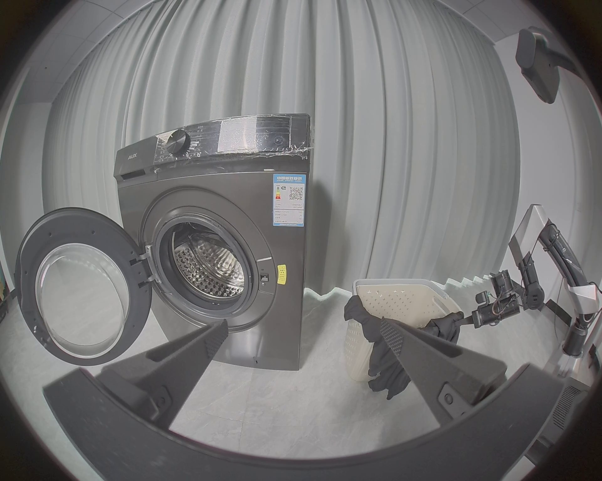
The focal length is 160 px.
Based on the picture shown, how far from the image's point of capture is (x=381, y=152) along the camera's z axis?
75.5 centimetres

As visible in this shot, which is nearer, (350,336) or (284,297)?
(284,297)

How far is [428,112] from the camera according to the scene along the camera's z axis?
64.3 cm

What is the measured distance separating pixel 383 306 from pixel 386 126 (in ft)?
3.13

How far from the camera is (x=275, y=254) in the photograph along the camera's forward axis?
37.9 centimetres

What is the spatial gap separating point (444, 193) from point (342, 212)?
737mm

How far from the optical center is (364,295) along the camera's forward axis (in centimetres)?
63.7

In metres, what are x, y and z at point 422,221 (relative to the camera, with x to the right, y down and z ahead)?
(0.779, -0.118, 0.889)

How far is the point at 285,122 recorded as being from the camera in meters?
0.28

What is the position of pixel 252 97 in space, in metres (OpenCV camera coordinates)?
(-0.256, -0.755, 0.670)

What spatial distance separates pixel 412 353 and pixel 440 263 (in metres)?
1.47

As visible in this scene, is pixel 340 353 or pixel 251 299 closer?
pixel 251 299

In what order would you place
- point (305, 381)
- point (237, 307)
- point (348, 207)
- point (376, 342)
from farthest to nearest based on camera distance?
point (348, 207) → point (305, 381) → point (237, 307) → point (376, 342)

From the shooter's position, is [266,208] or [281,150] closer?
[281,150]

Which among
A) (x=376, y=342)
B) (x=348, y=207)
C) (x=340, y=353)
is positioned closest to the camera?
(x=376, y=342)

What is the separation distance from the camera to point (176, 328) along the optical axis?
0.50 meters

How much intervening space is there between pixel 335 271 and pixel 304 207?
31.75 inches

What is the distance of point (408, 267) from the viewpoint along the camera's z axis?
39.67 inches

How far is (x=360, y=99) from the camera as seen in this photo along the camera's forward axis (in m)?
0.71

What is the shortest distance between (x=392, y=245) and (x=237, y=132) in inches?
39.40

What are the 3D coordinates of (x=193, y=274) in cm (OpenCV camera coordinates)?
(-40.5, 13.0, 54.0)

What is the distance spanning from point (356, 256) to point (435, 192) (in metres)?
0.71

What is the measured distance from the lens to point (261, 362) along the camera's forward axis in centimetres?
53.4
